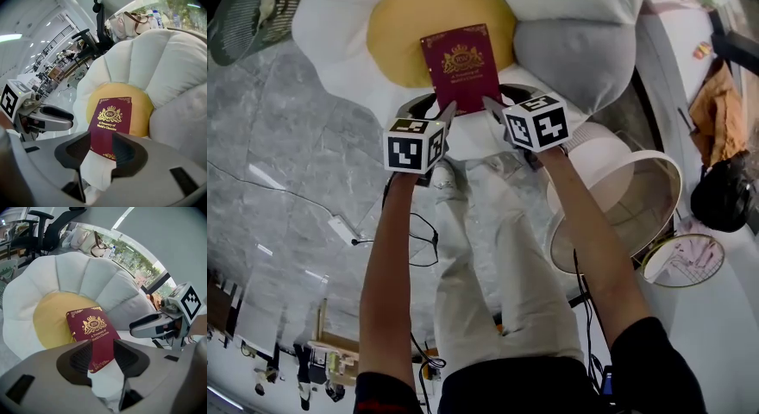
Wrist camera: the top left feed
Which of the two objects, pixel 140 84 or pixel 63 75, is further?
pixel 63 75

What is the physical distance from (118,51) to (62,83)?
281.6 cm

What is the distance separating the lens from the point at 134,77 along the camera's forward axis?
0.33 m

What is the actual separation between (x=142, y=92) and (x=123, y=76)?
0.532ft

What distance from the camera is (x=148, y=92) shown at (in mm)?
274

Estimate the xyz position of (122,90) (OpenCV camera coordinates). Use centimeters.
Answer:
(11.5, -8.0, 36.0)

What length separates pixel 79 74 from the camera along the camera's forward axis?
873 mm

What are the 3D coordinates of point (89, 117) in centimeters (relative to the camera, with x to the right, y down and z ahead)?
(-8.7, 8.5, 37.0)

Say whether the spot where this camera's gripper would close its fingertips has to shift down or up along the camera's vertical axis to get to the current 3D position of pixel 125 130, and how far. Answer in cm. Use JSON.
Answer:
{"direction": "down", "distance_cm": 3.1}

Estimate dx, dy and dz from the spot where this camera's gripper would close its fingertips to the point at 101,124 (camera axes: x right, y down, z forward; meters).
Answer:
(0.003, 0.026, 0.113)

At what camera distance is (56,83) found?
2.76 m

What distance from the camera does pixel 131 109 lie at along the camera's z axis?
0.657 ft

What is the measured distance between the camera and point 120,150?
7.6cm

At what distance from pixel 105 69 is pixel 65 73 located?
3.11 metres

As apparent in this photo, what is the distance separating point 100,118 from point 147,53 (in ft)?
1.31

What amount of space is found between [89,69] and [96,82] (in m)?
0.19

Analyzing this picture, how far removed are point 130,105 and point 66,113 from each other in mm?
214

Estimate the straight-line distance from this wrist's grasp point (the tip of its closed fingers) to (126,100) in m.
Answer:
0.16

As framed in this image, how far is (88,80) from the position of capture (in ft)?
1.58

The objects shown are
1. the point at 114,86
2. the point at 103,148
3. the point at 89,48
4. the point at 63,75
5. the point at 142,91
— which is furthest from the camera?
the point at 63,75

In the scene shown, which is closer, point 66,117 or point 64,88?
point 66,117

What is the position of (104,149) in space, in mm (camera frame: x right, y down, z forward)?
(4, 147, 168)

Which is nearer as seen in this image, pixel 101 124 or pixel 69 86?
pixel 101 124

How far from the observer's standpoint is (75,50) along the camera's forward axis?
298.2cm

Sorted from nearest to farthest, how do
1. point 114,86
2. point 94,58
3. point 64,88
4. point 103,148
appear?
point 103,148, point 114,86, point 94,58, point 64,88

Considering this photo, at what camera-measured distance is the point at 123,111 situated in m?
0.21

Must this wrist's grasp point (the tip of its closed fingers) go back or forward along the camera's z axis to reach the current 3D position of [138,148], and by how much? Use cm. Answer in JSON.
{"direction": "back", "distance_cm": 5.7}
